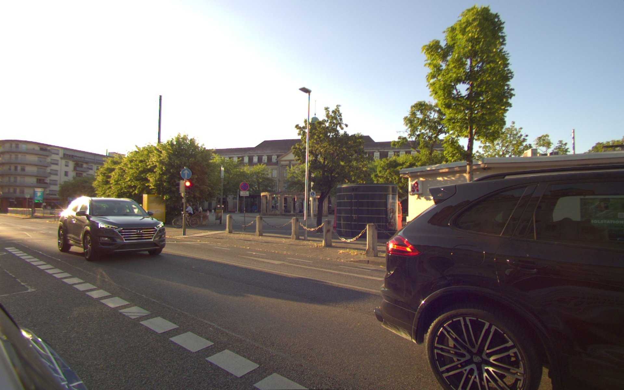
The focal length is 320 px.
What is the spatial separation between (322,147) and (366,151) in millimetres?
3181

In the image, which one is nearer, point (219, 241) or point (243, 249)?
point (243, 249)

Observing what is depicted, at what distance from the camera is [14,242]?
1277 cm

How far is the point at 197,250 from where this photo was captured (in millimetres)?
11393

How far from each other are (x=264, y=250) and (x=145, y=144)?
934 inches

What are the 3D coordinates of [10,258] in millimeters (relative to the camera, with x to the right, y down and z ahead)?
(-8072, 1704, 8814)

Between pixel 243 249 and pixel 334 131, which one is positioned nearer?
pixel 243 249

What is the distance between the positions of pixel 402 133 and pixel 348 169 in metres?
10.2

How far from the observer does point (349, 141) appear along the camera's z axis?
18.9m

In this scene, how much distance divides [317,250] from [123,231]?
652 cm

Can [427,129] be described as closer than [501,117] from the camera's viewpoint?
No

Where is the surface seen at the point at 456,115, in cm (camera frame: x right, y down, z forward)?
(468, -237, 1016)

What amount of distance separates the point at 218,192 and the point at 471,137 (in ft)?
75.1

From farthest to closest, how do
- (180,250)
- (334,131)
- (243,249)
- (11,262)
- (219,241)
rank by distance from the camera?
(334,131)
(219,241)
(243,249)
(180,250)
(11,262)

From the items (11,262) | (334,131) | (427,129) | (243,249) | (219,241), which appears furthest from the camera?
(427,129)

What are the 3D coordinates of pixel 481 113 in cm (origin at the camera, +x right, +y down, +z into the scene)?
(461, -206, 858)

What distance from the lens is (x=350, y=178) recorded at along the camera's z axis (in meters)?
20.0

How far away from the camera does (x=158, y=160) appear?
2537 cm

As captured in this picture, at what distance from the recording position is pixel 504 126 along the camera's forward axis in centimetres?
915

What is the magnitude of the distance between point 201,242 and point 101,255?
21.2 feet

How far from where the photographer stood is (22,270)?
7159 mm

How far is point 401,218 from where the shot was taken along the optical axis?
311 cm

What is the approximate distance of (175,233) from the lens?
20059 mm
